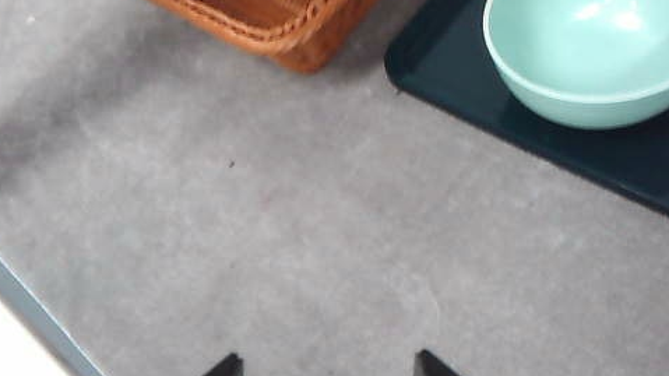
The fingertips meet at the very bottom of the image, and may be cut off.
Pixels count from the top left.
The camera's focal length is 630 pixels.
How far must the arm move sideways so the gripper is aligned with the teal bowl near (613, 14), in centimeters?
right 17.1
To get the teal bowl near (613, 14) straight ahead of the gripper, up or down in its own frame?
up
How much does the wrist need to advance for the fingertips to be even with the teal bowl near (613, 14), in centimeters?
29.1
